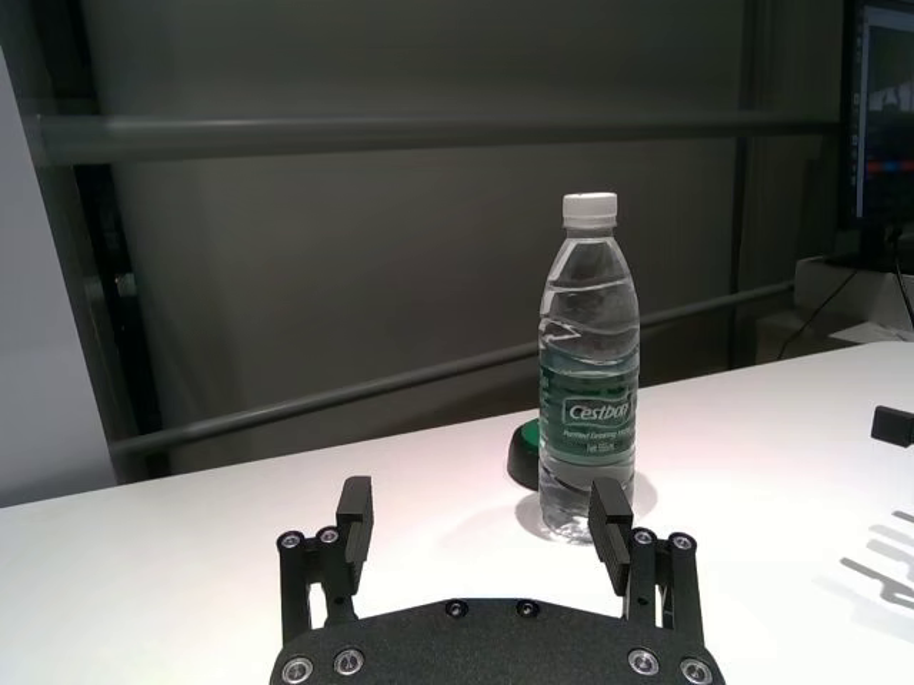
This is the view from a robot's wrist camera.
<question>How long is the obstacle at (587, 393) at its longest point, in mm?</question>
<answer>227 millimetres</answer>
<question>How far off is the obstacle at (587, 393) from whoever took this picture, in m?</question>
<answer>0.341 metres</answer>
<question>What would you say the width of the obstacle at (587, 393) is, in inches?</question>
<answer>2.4 inches</answer>
